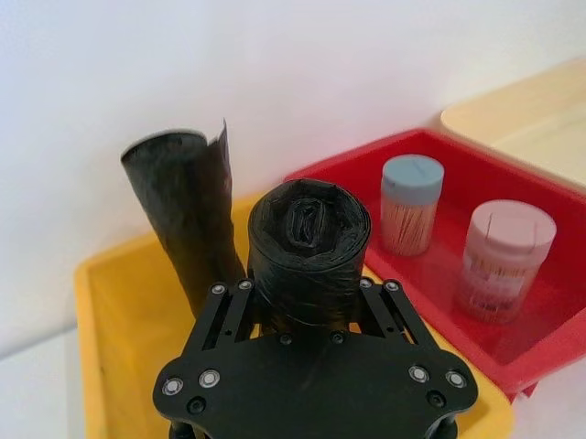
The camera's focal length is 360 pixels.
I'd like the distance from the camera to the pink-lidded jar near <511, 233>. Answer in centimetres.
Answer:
roughly 23.1 cm
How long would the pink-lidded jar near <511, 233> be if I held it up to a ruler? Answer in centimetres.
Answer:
roughly 9.1 cm
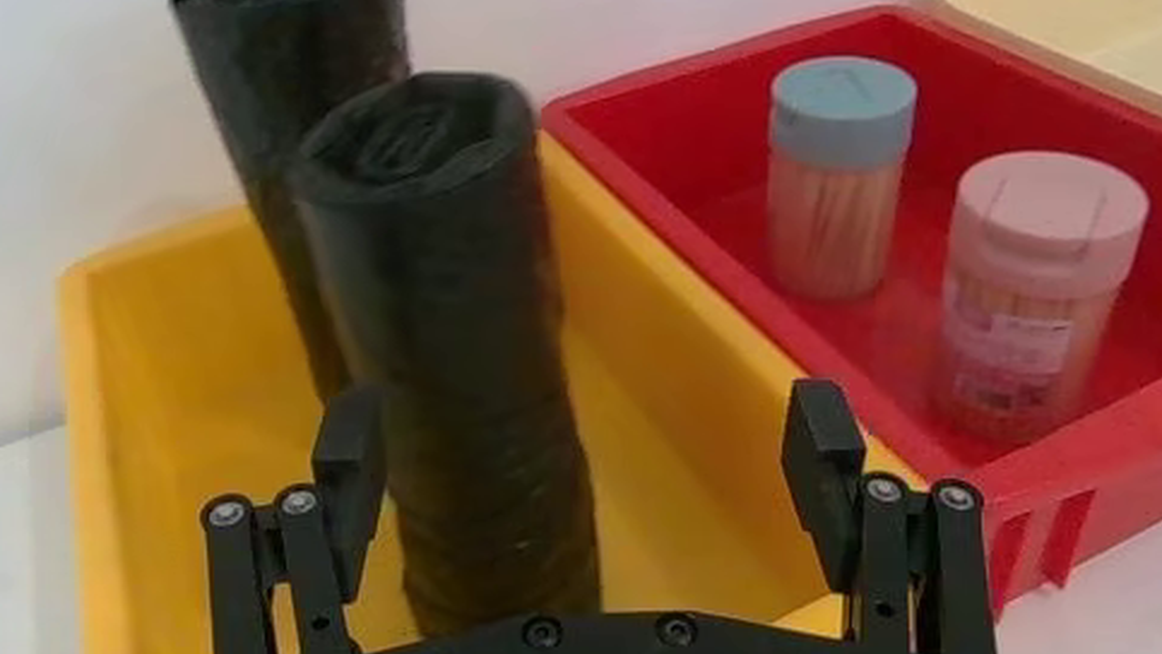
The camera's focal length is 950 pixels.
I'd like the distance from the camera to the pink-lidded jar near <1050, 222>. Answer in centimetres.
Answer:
roughly 26.2 cm
